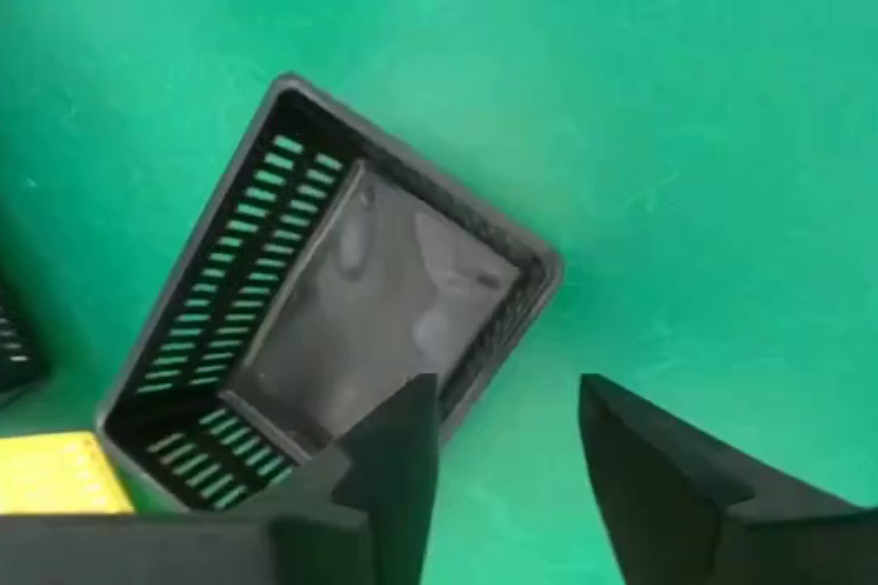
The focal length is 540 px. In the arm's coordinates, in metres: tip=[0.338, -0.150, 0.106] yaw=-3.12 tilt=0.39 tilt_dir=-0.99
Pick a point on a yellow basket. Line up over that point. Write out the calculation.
Yellow basket: pixel (37, 474)
Spot straight below the gripper: (554, 349)
Error right in the picture ~ -0.215 m
Error up in the picture ~ -0.054 m
Picture right, in the arm's axes = (cos(yaw), sin(yaw)) = (cos(-3.12), sin(-3.12)) = (-1.000, -0.022)
Picture up, in the arm's axes = (-sin(yaw), cos(yaw)) = (0.022, -1.000)
Move = error right * picture right + error up * picture up = -0.215 * (-1.000, -0.022) + (-0.054) * (0.022, -1.000) = (0.214, 0.059) m
Target = tip + move = (0.338, -0.150) + (0.214, 0.059) = (0.552, -0.091) m
Distance to move = sqrt(0.214**2 + 0.059**2) = 0.222 m
Lined up before moving (within 0.02 m)? 0.222 >= 0.02, so no
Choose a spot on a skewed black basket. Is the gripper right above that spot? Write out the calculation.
Skewed black basket: pixel (274, 352)
Spot straight below the gripper: (554, 349)
Error right in the picture ~ -0.125 m
Error up in the picture ~ -0.004 m
Picture right, in the arm's axes = (cos(yaw), sin(yaw)) = (cos(-3.12), sin(-3.12)) = (-1.000, -0.022)
Picture up, in the arm's axes = (-sin(yaw), cos(yaw)) = (0.022, -1.000)
Move = error right * picture right + error up * picture up = -0.125 * (-1.000, -0.022) + (-0.004) * (0.022, -1.000) = (0.125, 0.007) m
Target = tip + move = (0.338, -0.150) + (0.125, 0.007) = (0.463, -0.143) m
Distance to move = sqrt(0.125**2 + 0.007**2) = 0.125 m
Lined up (within 0.02 m)? 0.125 >= 0.02, so no
